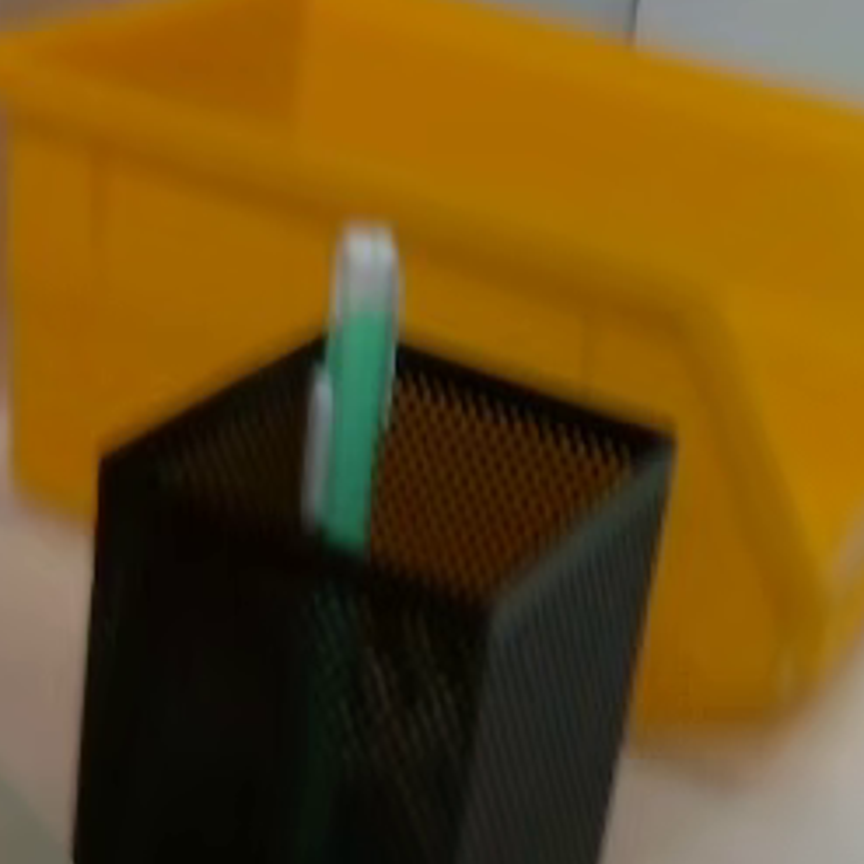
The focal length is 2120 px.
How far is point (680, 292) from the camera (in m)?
0.423
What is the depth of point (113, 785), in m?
0.354
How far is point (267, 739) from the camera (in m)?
0.339
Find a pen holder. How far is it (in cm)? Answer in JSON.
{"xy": [348, 760], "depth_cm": 33.5}
